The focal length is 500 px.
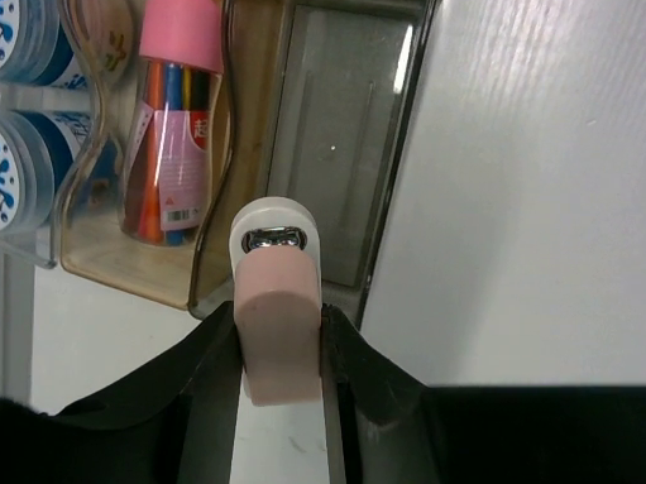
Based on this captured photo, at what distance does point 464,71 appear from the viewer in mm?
238

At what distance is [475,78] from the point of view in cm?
23.7

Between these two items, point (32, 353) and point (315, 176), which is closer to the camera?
point (315, 176)

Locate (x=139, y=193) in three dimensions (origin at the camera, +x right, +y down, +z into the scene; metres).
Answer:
(-0.093, -0.024, 0.249)

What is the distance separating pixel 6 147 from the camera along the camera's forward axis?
22.8 centimetres

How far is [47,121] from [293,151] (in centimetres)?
12.9

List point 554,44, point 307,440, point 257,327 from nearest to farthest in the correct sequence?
point 257,327 < point 554,44 < point 307,440

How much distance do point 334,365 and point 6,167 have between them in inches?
8.43

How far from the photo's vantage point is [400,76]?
0.24m

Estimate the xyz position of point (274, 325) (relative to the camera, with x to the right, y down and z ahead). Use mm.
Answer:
(-12, 21, 124)

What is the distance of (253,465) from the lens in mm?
325

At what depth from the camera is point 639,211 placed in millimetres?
229

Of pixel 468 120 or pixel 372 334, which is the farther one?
pixel 372 334

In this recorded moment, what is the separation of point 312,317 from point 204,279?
4.67 inches

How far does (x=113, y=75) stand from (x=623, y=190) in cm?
25.4

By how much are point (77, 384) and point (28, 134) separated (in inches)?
7.99

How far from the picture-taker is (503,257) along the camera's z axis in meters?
0.25

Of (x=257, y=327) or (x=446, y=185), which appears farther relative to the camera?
(x=446, y=185)

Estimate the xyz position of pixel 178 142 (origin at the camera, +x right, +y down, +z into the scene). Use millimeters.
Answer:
(-71, -49, 242)

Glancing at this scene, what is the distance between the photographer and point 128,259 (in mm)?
256

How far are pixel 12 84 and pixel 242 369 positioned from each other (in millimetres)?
220

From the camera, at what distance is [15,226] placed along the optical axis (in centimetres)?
24.2

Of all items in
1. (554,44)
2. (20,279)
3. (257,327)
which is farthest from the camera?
(20,279)
